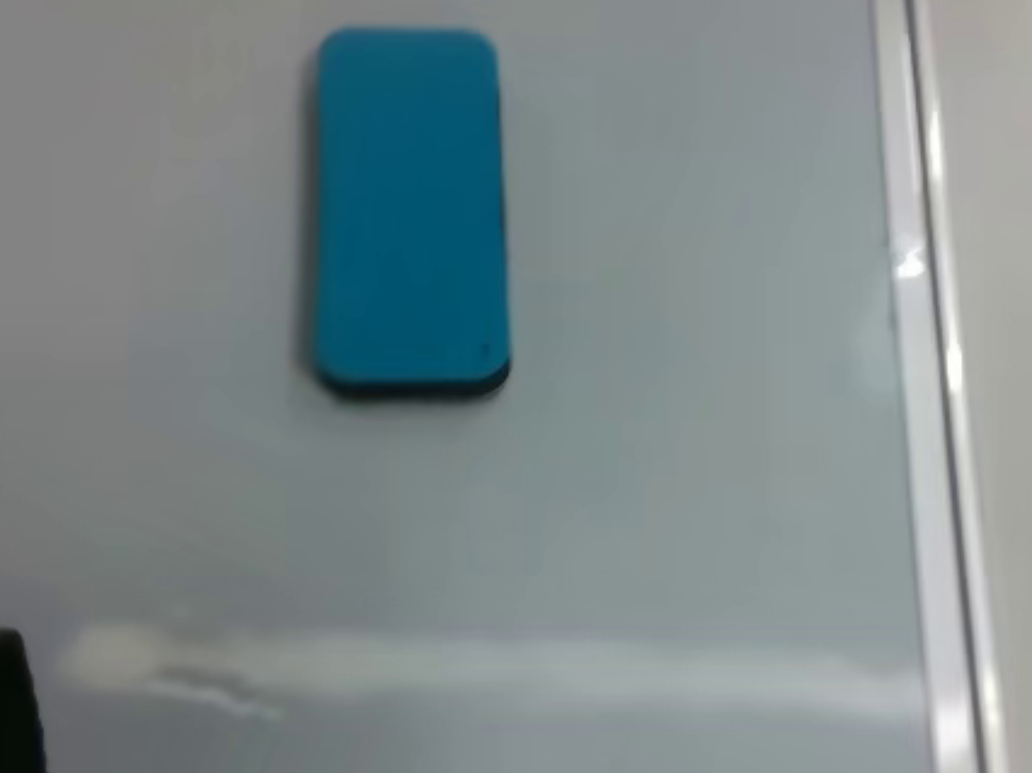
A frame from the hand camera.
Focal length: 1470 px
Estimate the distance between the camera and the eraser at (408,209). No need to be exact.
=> 40 centimeters.
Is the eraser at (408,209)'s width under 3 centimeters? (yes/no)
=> No.
